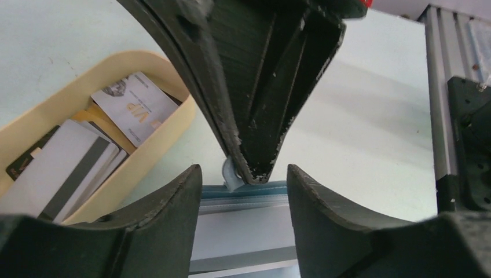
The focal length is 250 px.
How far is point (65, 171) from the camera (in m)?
0.197
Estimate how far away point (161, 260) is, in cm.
7.9
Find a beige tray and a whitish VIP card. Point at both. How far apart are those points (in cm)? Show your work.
Beige tray: at (29, 127), depth: about 20.6 cm
Whitish VIP card: at (135, 103), depth: about 24.4 cm
Offset across the image: about 7.6 cm
Depth offset = 24.4 - 20.6 = 3.8 cm
Distance = sqrt(offset across the image^2 + depth offset^2) = sqrt(7.6^2 + 3.8^2) = 8.5 cm
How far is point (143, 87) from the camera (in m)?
0.257
